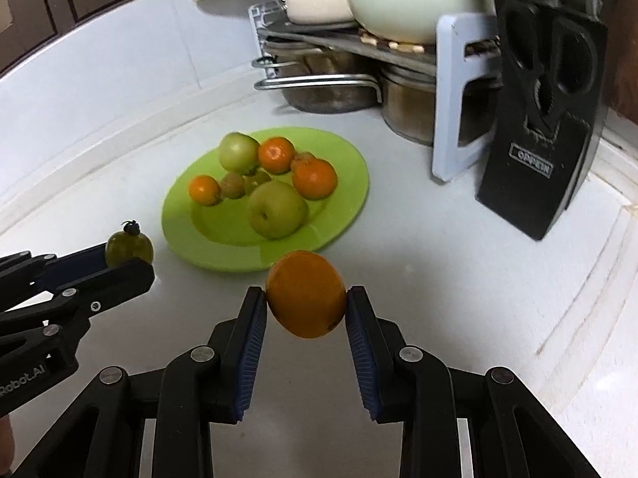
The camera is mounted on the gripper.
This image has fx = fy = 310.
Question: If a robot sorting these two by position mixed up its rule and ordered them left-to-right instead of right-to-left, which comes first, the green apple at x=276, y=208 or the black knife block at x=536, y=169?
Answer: The green apple

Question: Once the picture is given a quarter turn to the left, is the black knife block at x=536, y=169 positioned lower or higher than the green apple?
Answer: Higher

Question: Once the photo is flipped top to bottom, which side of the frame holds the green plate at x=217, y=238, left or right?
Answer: Left

